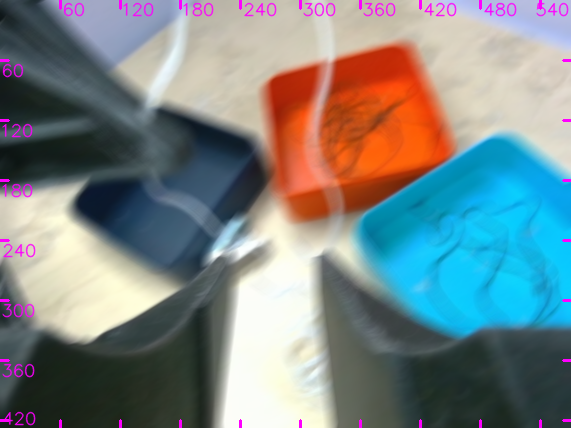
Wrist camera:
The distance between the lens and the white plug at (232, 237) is 17 inches.
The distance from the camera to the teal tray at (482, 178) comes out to 17 inches.
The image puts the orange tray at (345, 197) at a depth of 16 inches.
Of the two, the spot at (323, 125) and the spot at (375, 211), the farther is the spot at (323, 125).
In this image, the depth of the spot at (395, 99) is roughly 20 inches.
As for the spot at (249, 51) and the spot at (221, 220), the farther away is the spot at (249, 51).
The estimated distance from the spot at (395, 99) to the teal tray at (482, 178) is 6 inches.
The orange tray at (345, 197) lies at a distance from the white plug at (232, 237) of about 5 inches.
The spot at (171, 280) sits 17 inches from the camera.
